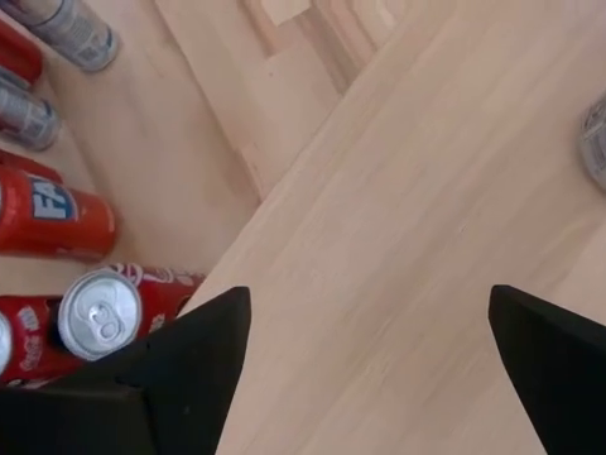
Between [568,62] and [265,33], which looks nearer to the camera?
[568,62]

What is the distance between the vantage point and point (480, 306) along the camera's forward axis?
19.3cm

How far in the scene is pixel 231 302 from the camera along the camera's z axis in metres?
0.09

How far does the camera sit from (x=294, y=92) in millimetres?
391

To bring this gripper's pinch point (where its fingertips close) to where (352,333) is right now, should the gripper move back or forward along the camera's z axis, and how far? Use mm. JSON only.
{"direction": "forward", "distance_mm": 95}

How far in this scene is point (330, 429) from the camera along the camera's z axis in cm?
19.8

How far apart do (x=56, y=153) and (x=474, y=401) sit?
0.44 meters

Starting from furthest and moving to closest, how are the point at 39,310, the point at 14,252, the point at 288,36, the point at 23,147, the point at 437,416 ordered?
the point at 23,147
the point at 288,36
the point at 14,252
the point at 39,310
the point at 437,416

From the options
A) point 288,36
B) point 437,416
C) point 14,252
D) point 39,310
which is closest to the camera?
point 437,416

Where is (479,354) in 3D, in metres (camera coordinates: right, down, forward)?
(0.085, 0.061, 0.190)

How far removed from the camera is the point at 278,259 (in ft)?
0.71

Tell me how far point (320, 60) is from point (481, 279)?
28.0 cm

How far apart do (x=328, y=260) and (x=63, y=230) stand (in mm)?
235

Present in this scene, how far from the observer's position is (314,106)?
385 millimetres

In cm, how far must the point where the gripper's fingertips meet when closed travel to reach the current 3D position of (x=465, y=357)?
11.1

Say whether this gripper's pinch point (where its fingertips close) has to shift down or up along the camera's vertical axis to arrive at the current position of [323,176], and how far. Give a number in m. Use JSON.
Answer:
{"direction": "up", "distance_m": 0.047}

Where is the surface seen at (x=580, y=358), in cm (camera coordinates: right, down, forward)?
(4.9, 2.3, 6.8)

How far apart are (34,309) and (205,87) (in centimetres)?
24.3

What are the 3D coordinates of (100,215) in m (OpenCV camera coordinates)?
(-0.178, -0.011, 0.376)

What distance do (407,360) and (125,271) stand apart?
18.1 centimetres

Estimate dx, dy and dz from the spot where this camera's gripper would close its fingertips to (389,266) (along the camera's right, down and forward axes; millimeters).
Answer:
(25, 0, 97)

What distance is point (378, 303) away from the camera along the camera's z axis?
20.3cm

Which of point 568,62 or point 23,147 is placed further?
point 23,147

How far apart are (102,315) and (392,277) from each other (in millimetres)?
177

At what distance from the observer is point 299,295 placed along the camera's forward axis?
211 mm

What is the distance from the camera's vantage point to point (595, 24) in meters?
0.20

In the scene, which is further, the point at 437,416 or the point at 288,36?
the point at 288,36
